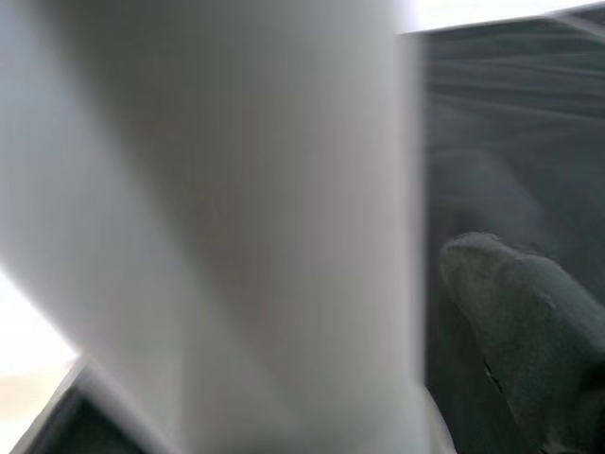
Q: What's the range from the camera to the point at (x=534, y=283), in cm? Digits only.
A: 7.2
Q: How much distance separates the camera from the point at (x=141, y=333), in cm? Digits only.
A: 14.5
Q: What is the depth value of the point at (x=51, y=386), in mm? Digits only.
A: 119
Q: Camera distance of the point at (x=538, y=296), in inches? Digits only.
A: 2.8
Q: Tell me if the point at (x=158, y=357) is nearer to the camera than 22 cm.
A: Yes
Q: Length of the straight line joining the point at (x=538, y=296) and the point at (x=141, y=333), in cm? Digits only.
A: 13.2
